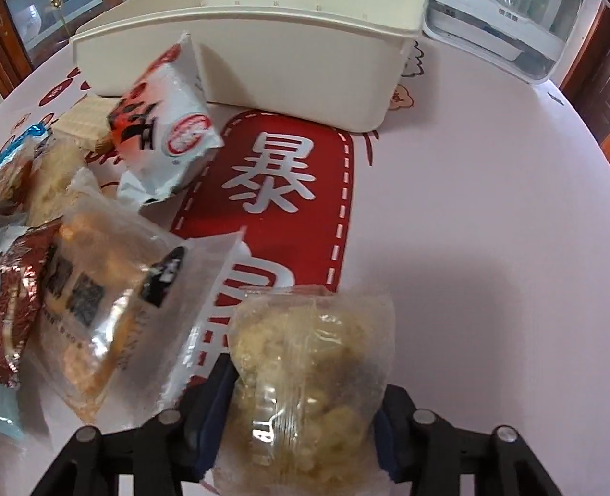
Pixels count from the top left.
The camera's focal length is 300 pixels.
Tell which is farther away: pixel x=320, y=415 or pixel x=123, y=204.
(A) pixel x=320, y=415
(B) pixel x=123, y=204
B
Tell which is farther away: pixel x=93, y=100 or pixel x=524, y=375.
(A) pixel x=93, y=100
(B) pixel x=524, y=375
A
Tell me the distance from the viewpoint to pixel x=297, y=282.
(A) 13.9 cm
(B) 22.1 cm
A
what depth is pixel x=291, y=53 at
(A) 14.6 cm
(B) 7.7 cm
A
